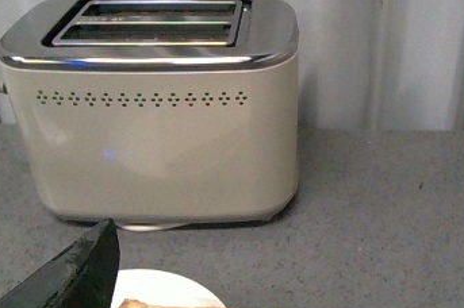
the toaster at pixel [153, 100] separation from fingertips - 0.347 meters
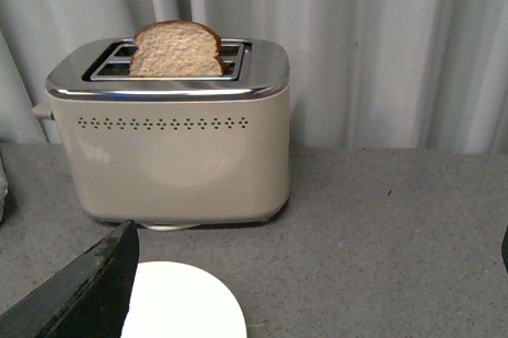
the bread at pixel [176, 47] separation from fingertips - 0.382 meters
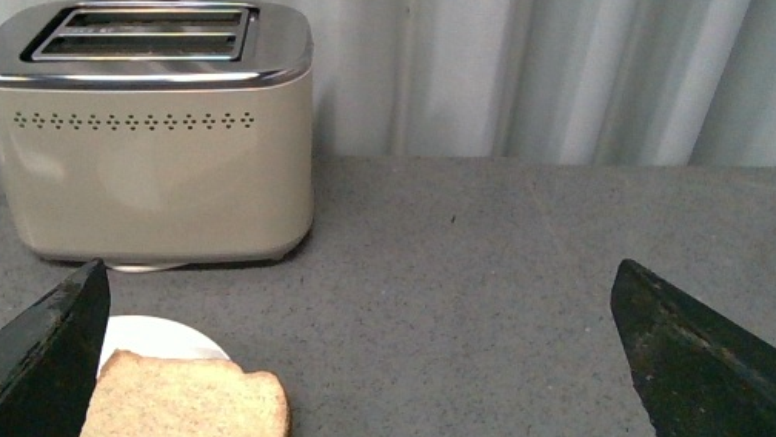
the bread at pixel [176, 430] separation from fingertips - 0.304 meters
